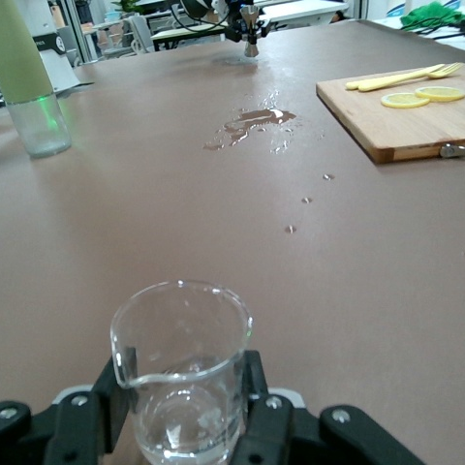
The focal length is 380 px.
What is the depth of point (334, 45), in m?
1.05
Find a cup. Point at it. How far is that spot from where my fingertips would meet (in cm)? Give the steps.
Where the fingertips would meet: at (188, 370), depth ≈ 16.4 cm
Cup: at (179, 334), depth ≈ 17.5 cm
Ahead = object depth - fingertip depth = 17.5 - 16.4 = 1.1 cm
Right of the fingertips ≈ -0.5 cm
Down from the fingertips ≈ -1.3 cm
Straight-line distance = √(ahead² + right² + down²) = √(1.1² + (-0.5)² + (-1.3)²) = 1.8 cm
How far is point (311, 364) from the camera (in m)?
0.20
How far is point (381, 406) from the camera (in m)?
0.17
